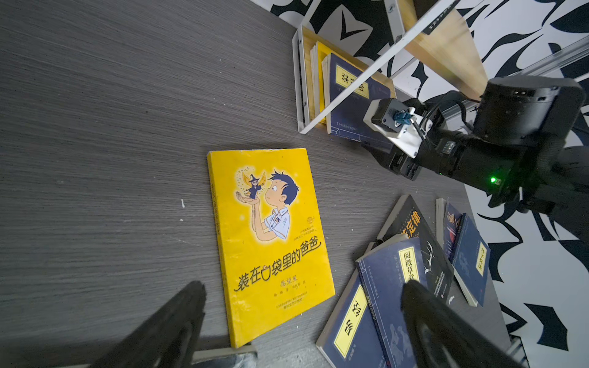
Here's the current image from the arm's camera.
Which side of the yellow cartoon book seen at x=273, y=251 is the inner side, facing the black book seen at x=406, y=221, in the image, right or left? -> right
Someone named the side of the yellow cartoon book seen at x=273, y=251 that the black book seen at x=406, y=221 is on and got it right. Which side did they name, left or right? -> right
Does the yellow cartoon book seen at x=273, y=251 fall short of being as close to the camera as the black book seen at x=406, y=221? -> no
